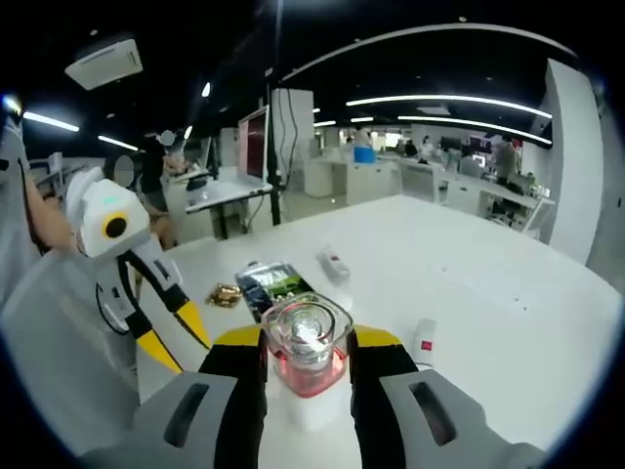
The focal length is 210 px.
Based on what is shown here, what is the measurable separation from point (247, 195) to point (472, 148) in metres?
5.046

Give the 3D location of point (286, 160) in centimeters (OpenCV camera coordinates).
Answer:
(-44.9, -153.7, 401.1)

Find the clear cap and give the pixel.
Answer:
(307,338)

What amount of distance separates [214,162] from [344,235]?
4.254 ft

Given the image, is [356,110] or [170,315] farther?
[356,110]

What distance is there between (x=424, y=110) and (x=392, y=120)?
3.125 feet

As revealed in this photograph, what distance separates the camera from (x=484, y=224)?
642 millimetres

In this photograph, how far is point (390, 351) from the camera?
0.074m

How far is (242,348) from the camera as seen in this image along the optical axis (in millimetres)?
79

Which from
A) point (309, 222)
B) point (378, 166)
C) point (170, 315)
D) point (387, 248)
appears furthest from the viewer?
point (378, 166)

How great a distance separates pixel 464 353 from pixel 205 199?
0.684 metres

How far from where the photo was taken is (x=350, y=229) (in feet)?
2.070

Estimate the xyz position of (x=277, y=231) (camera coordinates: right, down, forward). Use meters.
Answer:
(-0.095, -0.016, 0.632)

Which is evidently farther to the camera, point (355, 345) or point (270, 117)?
point (270, 117)

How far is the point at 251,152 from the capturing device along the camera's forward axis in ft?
2.151

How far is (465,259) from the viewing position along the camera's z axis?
1.383 ft

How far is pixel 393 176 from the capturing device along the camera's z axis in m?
2.238

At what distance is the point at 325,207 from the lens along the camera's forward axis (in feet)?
10.597
